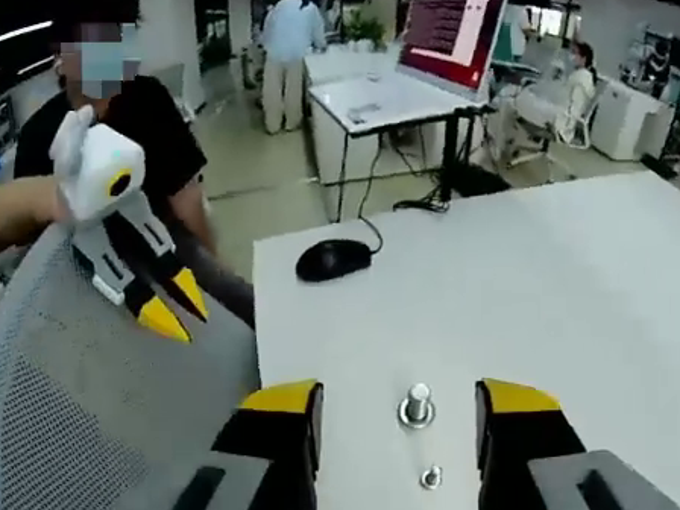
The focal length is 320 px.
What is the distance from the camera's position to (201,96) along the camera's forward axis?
153.82 inches

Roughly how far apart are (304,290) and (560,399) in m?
0.366

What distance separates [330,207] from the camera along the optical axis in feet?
6.333

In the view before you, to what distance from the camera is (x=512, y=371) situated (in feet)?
1.025

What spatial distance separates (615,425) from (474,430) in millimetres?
178

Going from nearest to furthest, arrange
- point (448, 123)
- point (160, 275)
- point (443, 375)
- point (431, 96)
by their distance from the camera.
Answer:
point (160, 275) → point (443, 375) → point (431, 96) → point (448, 123)

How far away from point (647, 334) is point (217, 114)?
465.4 cm

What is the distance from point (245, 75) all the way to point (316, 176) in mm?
3039

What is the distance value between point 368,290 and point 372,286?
0.033 feet

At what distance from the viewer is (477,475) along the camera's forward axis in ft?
0.769

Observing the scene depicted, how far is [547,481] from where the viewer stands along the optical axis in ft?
0.133

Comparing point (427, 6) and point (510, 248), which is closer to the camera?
point (510, 248)

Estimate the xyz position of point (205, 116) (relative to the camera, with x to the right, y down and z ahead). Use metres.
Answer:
(-1.956, -1.919, 3.951)

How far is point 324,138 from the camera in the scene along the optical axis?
1.990 meters

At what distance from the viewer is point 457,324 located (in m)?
0.376

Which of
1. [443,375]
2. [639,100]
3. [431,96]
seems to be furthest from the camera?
[639,100]

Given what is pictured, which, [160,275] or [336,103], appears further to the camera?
[336,103]

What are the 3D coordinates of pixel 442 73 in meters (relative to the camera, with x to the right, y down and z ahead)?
(0.199, -0.371, 0.552)

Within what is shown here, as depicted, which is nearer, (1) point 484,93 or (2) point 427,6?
(1) point 484,93

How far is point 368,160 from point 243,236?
91.7cm

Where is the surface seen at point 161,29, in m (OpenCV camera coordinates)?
(-2.216, -2.570, 2.628)

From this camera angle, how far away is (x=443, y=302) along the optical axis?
40.5 centimetres

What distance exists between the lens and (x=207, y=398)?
0.289 m
